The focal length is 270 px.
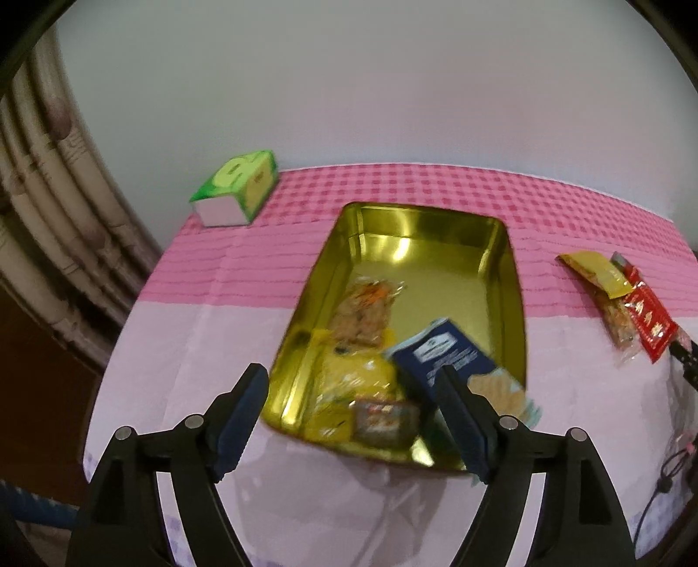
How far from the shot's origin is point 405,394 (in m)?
0.194

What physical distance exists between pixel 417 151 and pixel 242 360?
1.335 ft

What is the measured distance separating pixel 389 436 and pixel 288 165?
46.5 cm

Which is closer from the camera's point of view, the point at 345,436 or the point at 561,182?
the point at 345,436

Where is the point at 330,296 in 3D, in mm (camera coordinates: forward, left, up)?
(264, 18, -1)

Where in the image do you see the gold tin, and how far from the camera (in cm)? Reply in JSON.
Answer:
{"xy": [501, 244], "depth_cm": 24.5}

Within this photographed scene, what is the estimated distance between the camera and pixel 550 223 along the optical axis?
0.297 m

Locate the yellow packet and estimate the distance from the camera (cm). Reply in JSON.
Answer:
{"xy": [349, 380], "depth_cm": 19.7}

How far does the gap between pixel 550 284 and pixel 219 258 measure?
41.4 cm

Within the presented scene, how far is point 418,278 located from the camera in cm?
26.8

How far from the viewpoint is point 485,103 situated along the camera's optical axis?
0.987 ft

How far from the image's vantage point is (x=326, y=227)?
0.336 meters

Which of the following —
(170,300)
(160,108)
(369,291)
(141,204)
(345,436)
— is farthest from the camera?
(141,204)

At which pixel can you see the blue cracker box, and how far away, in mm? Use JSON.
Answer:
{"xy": [445, 353], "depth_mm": 175}

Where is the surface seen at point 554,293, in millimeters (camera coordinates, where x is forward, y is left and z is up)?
(233, -225, 2)

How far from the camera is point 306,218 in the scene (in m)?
0.353

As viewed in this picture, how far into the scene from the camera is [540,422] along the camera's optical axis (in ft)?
0.541

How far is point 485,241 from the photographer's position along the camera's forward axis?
26.8cm

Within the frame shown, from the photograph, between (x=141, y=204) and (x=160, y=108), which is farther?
(x=141, y=204)

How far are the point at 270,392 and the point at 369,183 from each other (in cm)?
33.4
